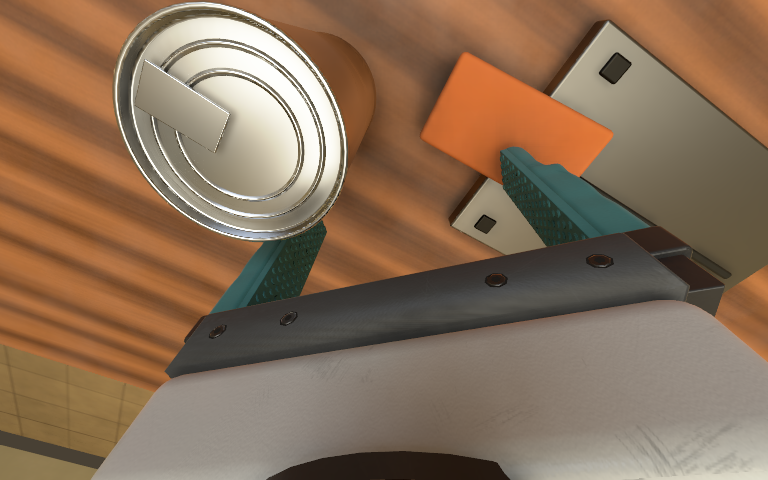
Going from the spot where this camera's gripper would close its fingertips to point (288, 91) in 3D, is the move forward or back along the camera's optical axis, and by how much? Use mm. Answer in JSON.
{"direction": "back", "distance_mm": 98}

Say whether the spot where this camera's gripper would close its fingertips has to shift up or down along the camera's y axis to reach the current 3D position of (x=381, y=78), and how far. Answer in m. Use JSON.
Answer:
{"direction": "up", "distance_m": 0.071}

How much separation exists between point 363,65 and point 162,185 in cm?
12.1

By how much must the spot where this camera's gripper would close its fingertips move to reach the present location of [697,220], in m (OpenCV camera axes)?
(0.202, 0.014, 0.026)

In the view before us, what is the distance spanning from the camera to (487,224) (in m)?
0.215

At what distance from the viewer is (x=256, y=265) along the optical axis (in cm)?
13.1

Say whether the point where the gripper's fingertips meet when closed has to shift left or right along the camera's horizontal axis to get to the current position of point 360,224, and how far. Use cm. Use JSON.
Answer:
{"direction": "left", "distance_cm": 3.1}

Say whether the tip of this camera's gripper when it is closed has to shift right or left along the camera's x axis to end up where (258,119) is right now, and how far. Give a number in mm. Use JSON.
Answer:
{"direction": "left", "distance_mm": 50}

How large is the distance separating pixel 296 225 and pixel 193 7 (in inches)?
2.47

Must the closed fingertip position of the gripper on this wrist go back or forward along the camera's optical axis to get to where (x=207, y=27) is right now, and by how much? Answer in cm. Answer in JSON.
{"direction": "back", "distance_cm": 10.5}

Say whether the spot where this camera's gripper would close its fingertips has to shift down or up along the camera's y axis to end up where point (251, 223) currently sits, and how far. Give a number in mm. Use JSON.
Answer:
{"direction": "down", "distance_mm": 21}

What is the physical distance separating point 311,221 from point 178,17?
6.2 centimetres

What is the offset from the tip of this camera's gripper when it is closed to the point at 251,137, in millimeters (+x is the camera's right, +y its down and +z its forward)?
(-53, -4, -91)

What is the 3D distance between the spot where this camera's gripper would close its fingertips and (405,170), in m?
0.038

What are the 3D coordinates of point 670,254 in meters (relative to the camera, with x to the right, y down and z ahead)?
(0.068, 0.003, 0.073)

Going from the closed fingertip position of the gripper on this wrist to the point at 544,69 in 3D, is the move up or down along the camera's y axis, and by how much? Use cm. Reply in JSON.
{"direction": "up", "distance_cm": 7.3}

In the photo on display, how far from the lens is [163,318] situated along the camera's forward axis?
304mm

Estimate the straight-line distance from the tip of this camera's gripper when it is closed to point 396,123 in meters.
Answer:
0.051

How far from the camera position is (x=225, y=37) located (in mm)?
79

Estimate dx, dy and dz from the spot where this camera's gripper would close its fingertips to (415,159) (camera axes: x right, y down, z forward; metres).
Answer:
(0.009, -0.028, 0.027)
